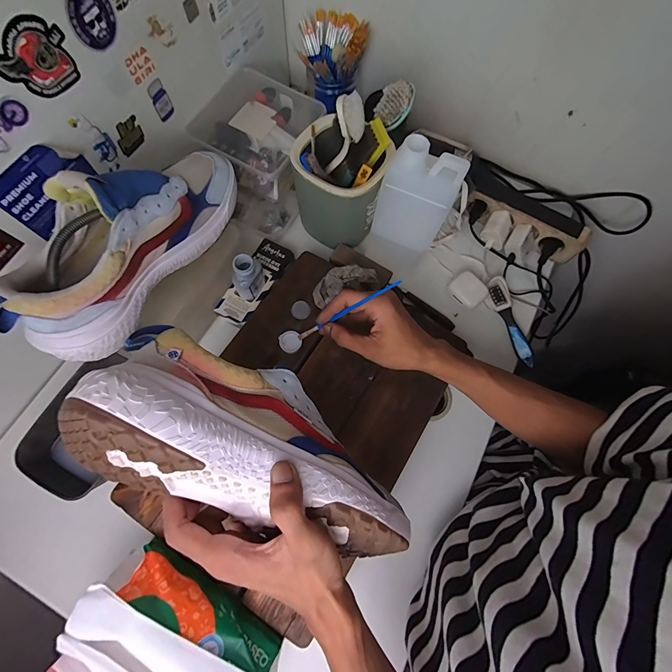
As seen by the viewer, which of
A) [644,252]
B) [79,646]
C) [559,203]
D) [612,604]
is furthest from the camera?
[644,252]

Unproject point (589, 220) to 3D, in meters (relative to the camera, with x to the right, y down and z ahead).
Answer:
(0.460, -0.209, 0.600)

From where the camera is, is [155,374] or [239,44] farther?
[239,44]

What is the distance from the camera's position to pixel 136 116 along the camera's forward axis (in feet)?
1.353

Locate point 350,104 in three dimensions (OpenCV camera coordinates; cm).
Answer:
(1.6, -25.5, 36.5)

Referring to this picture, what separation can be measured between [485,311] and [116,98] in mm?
564

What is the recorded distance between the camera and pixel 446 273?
54.8 cm

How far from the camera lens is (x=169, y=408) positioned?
21.4 centimetres

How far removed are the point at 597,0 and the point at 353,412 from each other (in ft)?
2.116

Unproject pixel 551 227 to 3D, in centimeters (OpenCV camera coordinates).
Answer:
(33.9, -17.1, 51.9)

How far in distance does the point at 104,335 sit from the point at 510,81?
65.4cm

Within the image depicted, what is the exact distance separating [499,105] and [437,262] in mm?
270

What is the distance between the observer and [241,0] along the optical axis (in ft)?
1.557

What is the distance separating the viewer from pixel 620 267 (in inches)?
32.99

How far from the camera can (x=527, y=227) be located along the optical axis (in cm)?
53.5

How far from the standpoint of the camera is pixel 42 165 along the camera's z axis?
0.346 meters

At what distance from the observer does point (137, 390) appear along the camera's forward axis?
210mm

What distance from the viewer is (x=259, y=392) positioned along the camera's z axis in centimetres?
27.6

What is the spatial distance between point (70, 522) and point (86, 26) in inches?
22.97

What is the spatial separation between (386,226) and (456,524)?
378 mm

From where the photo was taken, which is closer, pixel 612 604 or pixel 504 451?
pixel 612 604

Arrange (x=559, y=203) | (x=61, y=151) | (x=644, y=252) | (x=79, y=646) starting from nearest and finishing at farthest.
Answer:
(x=79, y=646) < (x=61, y=151) < (x=559, y=203) < (x=644, y=252)
